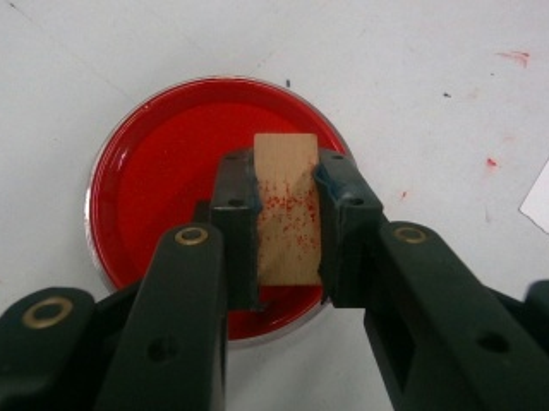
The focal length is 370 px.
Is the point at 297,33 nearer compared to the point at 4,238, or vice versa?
the point at 4,238

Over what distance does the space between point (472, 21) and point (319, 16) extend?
5.7 centimetres

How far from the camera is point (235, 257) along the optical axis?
0.082 metres

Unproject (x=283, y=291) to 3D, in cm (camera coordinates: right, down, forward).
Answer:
(0.2, 2.2, 9.4)

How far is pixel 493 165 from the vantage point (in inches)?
5.08

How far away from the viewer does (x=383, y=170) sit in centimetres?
12.5

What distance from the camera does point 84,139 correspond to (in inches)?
4.62

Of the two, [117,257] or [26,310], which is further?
[117,257]

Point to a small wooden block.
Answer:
(287, 206)

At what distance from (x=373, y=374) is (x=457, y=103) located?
0.313ft

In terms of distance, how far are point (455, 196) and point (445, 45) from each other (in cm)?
5.6

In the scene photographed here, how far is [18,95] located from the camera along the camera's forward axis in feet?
0.386

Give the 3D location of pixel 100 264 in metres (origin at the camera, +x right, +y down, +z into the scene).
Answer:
(-0.047, 0.016, 0.098)

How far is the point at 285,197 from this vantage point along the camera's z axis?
0.095 meters

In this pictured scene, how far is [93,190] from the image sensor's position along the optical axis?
0.100 meters

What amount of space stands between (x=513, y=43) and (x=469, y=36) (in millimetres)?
17

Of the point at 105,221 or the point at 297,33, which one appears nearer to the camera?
the point at 105,221

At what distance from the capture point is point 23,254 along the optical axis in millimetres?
109
